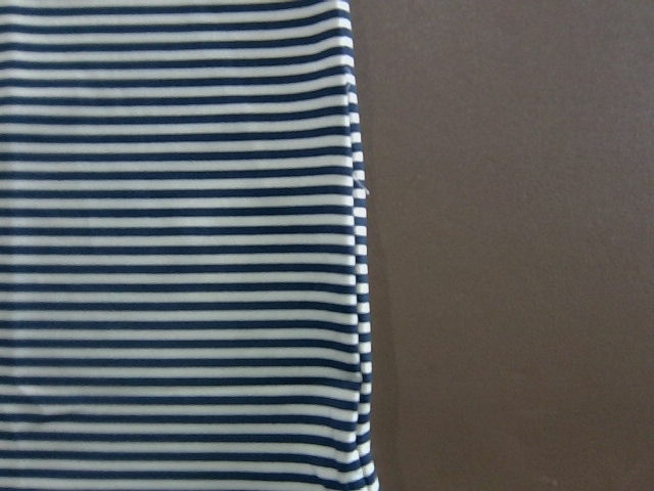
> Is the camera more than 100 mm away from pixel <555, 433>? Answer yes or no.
Yes.
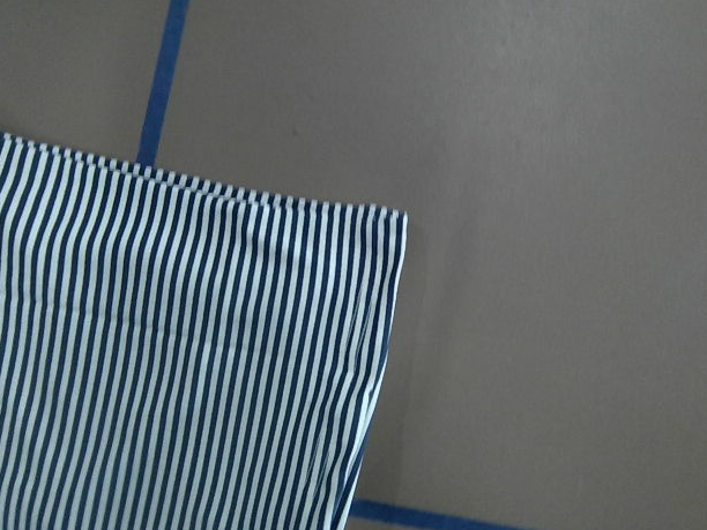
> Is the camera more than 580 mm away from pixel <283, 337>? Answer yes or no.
No.
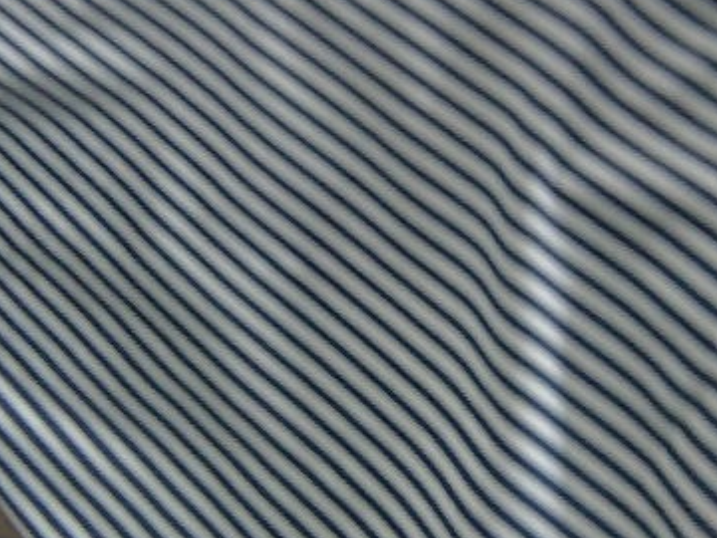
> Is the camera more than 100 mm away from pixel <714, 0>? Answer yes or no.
Yes.
